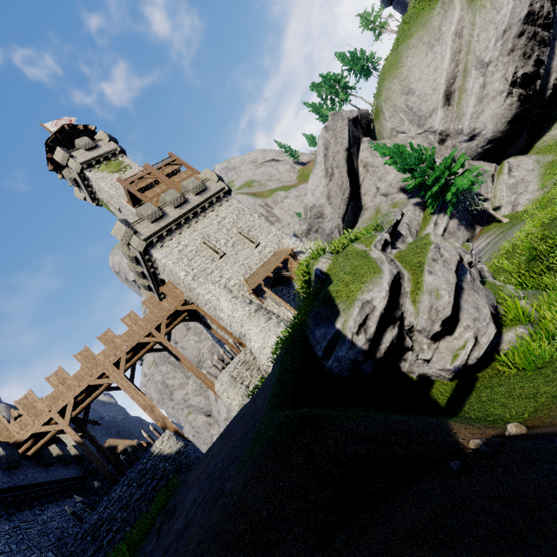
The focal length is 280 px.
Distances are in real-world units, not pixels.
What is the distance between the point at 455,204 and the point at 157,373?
72.9 m

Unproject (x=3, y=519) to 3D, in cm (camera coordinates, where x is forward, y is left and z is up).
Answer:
(1411, 1391, -1219)

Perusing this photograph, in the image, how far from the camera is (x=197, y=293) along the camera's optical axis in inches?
889

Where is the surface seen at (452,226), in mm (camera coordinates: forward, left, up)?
(26234, -16355, 4878)

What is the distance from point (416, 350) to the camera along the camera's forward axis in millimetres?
7387

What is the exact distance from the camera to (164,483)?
56.4ft

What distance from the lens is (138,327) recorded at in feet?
74.9

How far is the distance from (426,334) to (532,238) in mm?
14883

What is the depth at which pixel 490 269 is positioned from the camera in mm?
17734

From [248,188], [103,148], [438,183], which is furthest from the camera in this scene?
[248,188]

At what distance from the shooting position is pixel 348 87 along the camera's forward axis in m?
47.1

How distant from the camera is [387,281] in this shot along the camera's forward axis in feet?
23.1

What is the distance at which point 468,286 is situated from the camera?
307 inches

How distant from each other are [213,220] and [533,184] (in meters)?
30.4

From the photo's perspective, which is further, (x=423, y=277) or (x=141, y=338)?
(x=141, y=338)

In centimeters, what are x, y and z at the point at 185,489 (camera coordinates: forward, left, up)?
(1142, 380, -866)

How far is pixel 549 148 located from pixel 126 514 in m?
46.7

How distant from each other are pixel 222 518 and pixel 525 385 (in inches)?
262

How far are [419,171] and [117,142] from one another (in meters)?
34.3

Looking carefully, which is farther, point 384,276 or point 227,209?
point 227,209

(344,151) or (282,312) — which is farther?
(344,151)

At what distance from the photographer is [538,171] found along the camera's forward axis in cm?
2675

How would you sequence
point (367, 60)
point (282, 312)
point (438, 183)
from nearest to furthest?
point (282, 312) → point (438, 183) → point (367, 60)
